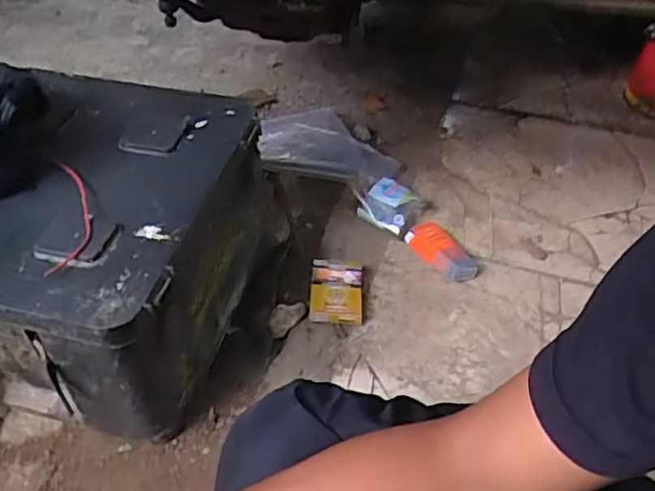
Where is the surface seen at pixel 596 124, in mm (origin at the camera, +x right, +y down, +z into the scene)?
(485, -219, 1178)

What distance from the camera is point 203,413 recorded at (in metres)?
0.790

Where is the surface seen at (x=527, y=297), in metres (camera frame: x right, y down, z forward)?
(0.270, 0.071, 0.883)

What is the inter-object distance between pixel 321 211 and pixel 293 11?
326 millimetres

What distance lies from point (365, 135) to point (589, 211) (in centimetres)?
40.2

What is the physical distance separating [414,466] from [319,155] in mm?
734

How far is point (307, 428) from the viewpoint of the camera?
47.9cm

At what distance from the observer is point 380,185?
1.002 metres

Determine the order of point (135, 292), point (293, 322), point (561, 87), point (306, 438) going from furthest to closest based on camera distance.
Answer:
point (561, 87), point (293, 322), point (135, 292), point (306, 438)

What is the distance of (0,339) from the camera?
669 mm

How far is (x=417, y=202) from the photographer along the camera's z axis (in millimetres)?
976

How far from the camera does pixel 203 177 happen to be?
0.709 metres

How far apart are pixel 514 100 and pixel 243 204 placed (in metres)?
0.609

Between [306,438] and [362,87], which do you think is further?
[362,87]

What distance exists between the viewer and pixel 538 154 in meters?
1.111

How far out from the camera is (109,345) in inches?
23.65

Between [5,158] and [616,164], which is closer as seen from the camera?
[5,158]

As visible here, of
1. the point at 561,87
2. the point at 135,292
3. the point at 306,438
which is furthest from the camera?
the point at 561,87

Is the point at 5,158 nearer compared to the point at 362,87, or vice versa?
the point at 5,158

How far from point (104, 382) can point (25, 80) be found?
1.116 ft

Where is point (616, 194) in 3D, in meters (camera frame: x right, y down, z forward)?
(0.457, -0.080, 1.032)

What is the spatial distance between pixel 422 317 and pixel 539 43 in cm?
68.7

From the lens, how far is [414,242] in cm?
95.7
